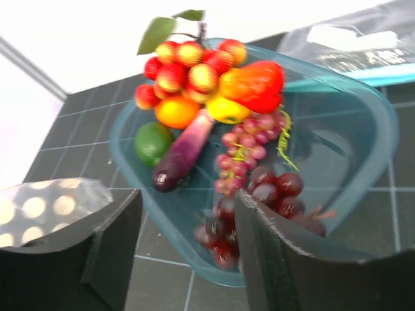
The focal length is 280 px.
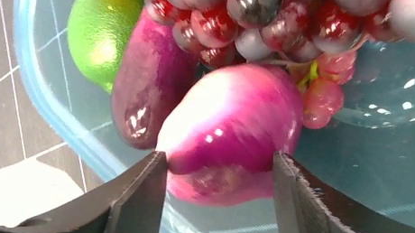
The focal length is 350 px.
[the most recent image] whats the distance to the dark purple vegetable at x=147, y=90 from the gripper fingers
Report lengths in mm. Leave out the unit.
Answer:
72
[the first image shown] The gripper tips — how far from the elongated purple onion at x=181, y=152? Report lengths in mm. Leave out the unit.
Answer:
231
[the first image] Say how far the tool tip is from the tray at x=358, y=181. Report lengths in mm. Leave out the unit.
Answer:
162
